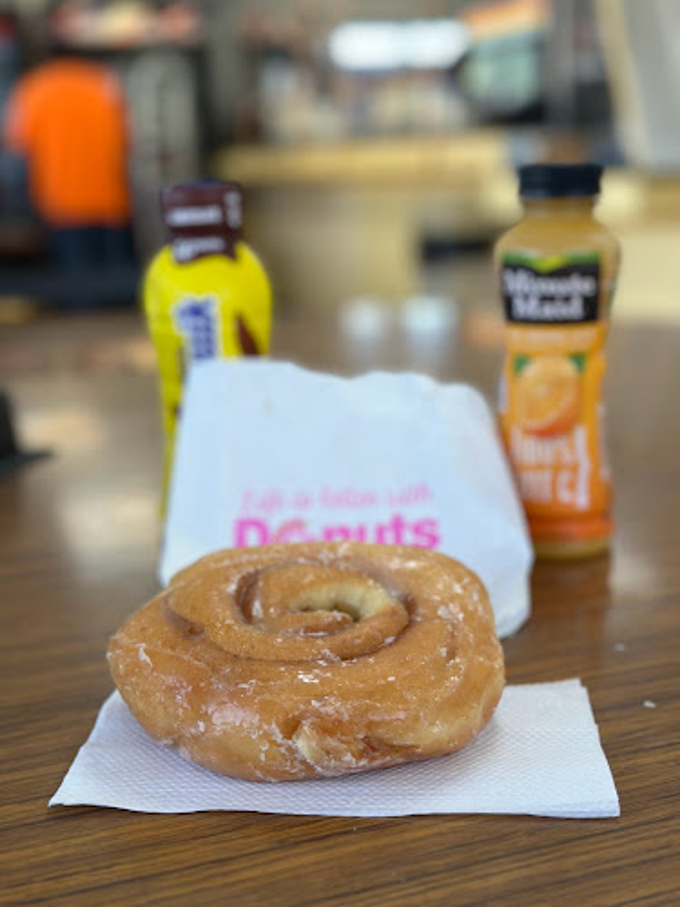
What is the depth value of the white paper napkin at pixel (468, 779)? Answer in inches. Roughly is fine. The white paper napkin at pixel (468, 779) sits 20in from the camera.
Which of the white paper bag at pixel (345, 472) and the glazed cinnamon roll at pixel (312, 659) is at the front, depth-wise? Between the glazed cinnamon roll at pixel (312, 659) and the white paper bag at pixel (345, 472), the nearer to the camera turns out to be the glazed cinnamon roll.
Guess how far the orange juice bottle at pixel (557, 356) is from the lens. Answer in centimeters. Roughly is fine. The orange juice bottle at pixel (557, 356) lies at roughly 67cm from the camera.
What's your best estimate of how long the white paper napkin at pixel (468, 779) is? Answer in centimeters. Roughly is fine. The estimate for the length of the white paper napkin at pixel (468, 779) is 19cm.
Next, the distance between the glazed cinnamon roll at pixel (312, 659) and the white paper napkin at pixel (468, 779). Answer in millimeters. The estimated distance from the white paper napkin at pixel (468, 779) to the glazed cinnamon roll at pixel (312, 659) is 68mm.
